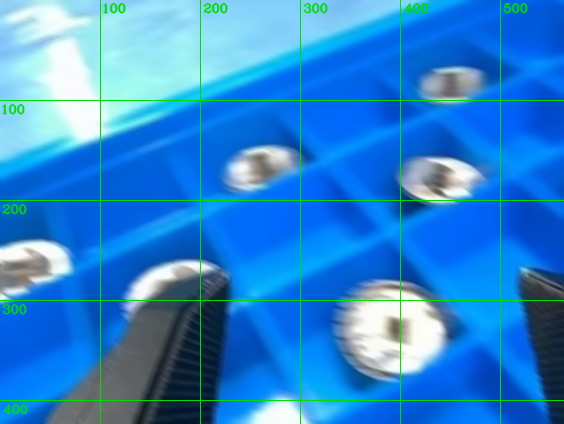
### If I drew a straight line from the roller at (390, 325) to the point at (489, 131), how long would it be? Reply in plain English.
The straight-line distance between the roller at (390, 325) and the point at (489, 131) is 10.6 cm.

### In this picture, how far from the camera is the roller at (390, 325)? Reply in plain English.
The distance between the lens and the roller at (390, 325) is 17.6 cm.

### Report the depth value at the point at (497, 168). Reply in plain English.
The distance between the lens and the point at (497, 168) is 20.5 cm.

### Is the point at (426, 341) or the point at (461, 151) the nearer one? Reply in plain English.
Of the two, the point at (426, 341) and the point at (461, 151), the one nearest the camera is the point at (426, 341).

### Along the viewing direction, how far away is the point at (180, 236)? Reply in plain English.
The distance from the camera to the point at (180, 236) is 19.9 cm.

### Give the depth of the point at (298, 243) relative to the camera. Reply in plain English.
The point at (298, 243) is at a depth of 22.2 cm.

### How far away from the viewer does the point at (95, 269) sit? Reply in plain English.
From where the picture was taken, the point at (95, 269) is about 19.2 cm away.

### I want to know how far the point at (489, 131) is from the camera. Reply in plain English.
The camera is separated from the point at (489, 131) by 23.2 cm.

